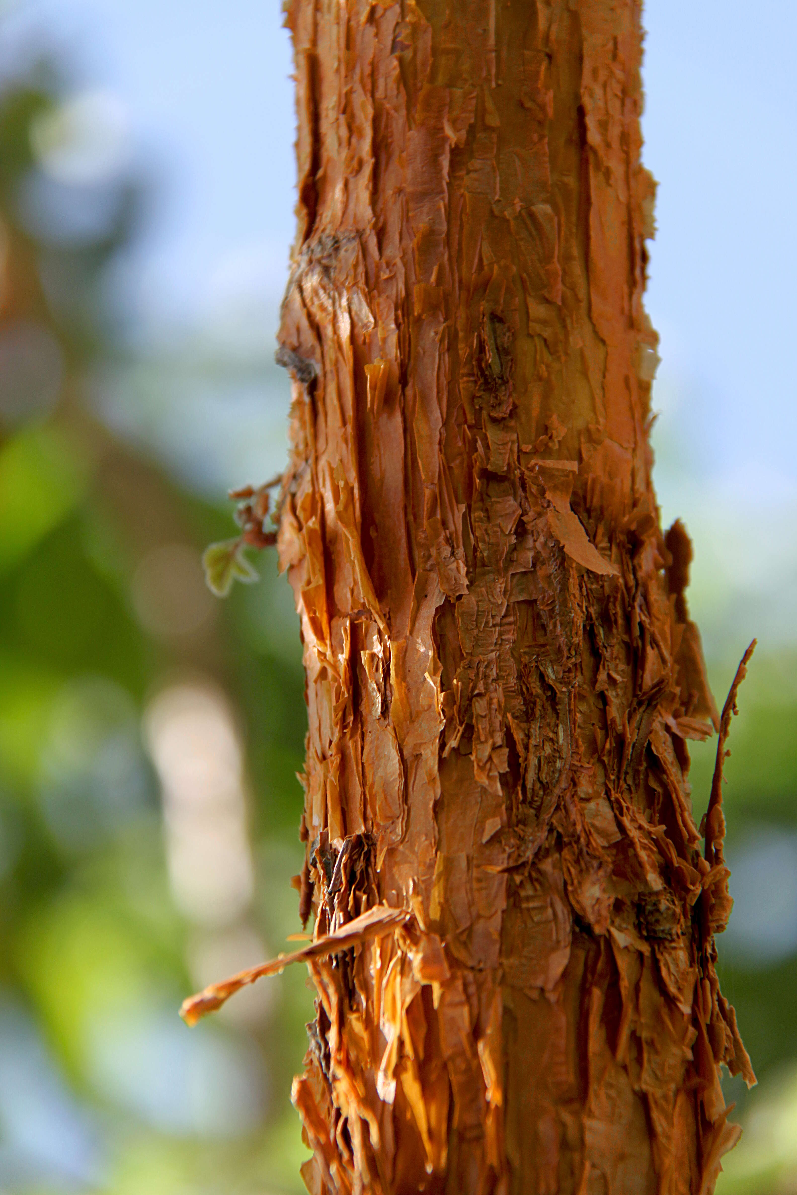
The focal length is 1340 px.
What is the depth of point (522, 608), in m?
0.351
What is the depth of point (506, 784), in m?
0.340
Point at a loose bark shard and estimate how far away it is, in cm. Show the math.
Location: (307, 952)
Opposite edges: (181, 1012), (403, 912)
Span in the image = √((403 − 181)² + (1012 − 912)²) = 243 px
Real span ≈ 6.0 cm
Distance = focal length × real span ÷ span in the image = 1340 × 6.0 ÷ 243 = 33.1 cm
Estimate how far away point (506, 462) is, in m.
0.358
